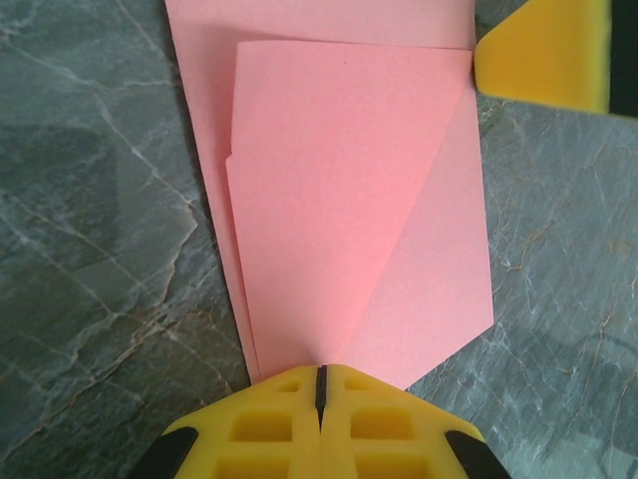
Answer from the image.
Can you estimate how far the spot at pixel <167, 96> is from the spot at pixel <175, 302>? (in inches) Leave out the unit. Answer: 1.5
Can you estimate how far the spot at pixel <116, 449> is from the spot at pixel <164, 78>? (in inches) Leave out the unit. Answer: 2.6
Can you estimate how far the spot at pixel <196, 90> is from the spot at pixel <54, 392>? (in inches) Leave out the unit. Answer: 2.3
the depth at the spot at pixel <510, 191>? (in inches) Leave out the unit. Answer: 5.5
Depth of the spot at pixel <196, 90> from the viewer? (in inches) Leave out the unit. Answer: 2.8
